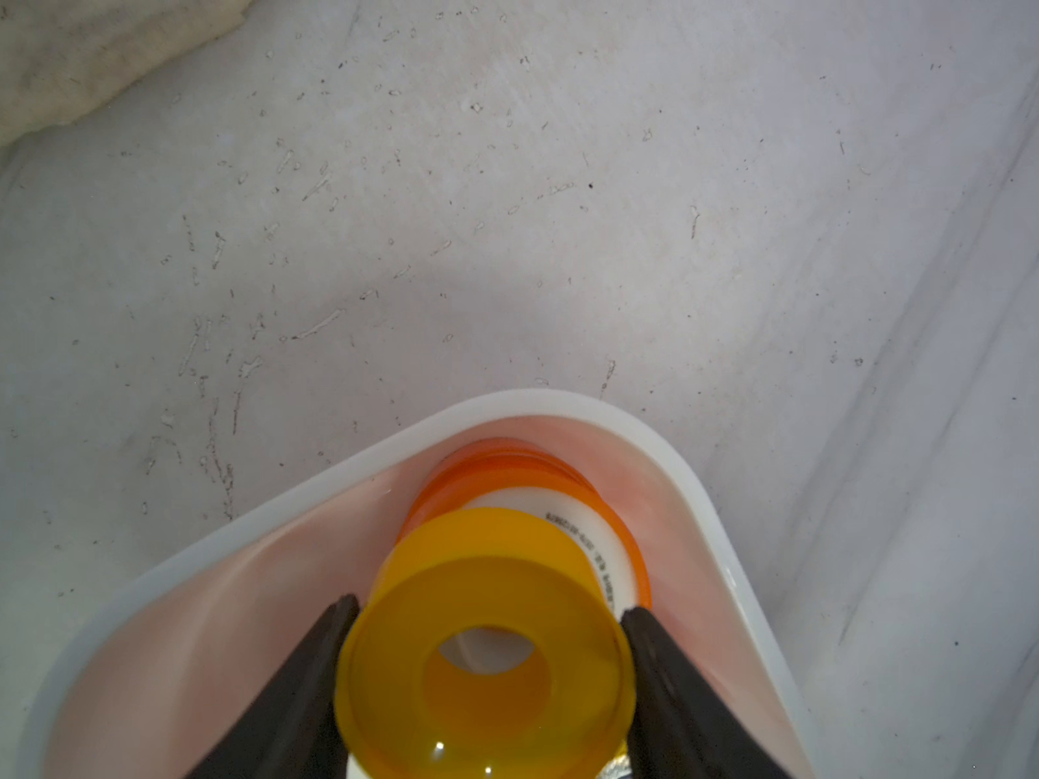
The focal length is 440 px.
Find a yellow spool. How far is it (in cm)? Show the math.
Position in the image: (486, 569)
Edges: (344, 643), (626, 643)
Size in pixels = 626 - 344 = 282 px
True size ~ 5.1 cm
Depth = focal length * true size / size in pixels = 440 * 5.1 / 282 = 8.0 cm
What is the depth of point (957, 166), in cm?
19.0
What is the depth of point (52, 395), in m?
0.148
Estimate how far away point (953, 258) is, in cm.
19.0
